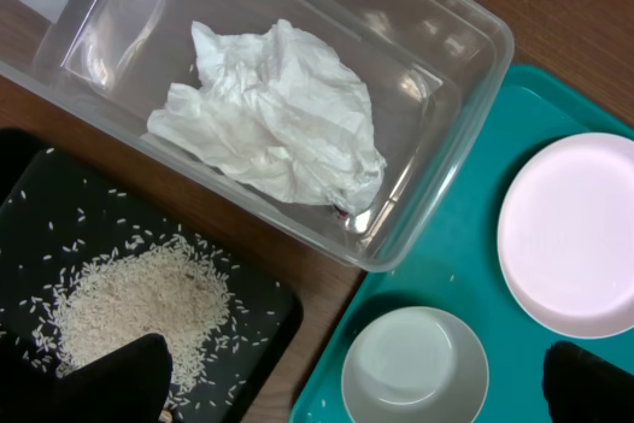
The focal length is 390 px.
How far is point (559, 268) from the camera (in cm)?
37.1
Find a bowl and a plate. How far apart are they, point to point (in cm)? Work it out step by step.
Bowl: at (415, 369), depth ≈ 35.7 cm
Plate: at (592, 227), depth ≈ 37.3 cm
Gap in the image plane ≈ 21.6 cm
Depth gap = 37.3 - 35.7 = 1.6 cm
Distance = sqrt(gap in the image plane^2 + depth gap^2) = sqrt(21.6^2 + 1.6^2) = 21.7 cm
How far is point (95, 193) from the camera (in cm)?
32.5
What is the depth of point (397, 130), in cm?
35.0
